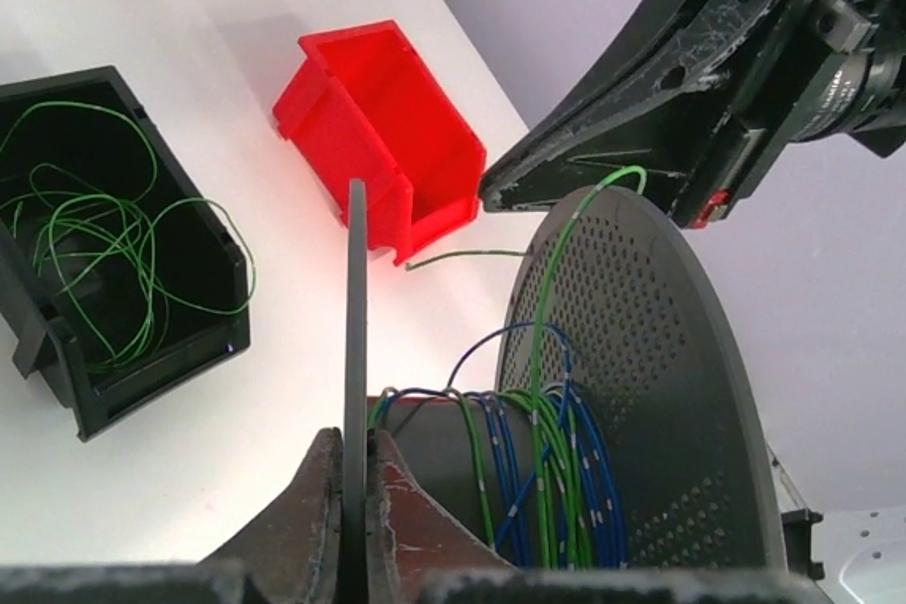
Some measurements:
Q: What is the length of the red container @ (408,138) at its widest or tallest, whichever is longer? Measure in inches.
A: 7.5 in.
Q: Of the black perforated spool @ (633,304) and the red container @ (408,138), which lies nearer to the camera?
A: The black perforated spool.
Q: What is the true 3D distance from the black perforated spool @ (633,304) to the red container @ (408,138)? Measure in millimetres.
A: 498 mm.
